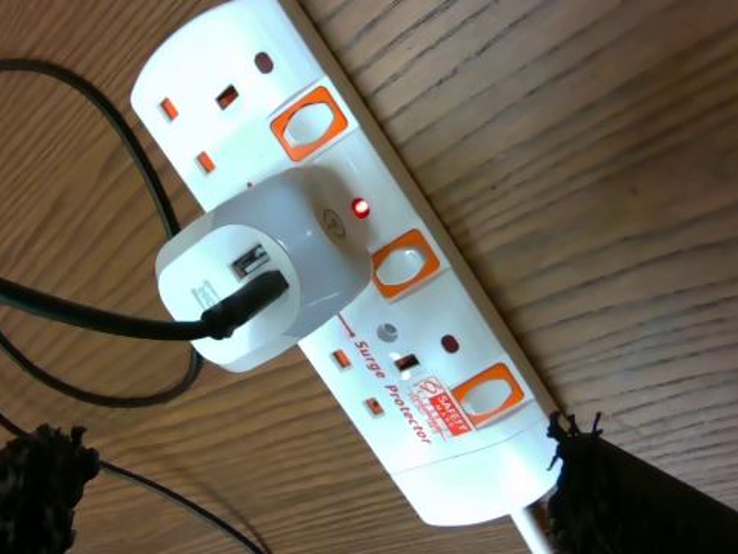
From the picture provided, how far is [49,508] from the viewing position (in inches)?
3.13

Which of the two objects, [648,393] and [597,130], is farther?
[648,393]

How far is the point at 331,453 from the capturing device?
239mm

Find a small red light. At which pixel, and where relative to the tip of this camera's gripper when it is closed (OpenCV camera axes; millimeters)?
(359, 206), offset (5, -57, 67)

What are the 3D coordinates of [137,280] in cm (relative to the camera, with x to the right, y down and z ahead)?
(-11.4, 0.2, 23.6)

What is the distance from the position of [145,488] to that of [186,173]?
0.222 metres

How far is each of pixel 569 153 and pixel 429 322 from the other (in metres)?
0.069

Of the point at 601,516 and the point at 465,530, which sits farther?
the point at 465,530

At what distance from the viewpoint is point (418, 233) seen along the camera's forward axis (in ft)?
0.540

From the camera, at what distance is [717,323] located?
16.8cm

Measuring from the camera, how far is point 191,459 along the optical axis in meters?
0.274

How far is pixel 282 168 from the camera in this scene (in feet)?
0.532

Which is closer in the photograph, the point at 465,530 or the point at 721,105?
the point at 721,105

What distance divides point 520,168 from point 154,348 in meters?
0.194

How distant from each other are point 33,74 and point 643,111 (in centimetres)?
24.1

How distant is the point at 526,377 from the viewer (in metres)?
0.178

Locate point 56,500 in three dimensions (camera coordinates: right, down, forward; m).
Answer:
(-0.054, 0.039, 0.081)

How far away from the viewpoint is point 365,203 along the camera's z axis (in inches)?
6.36
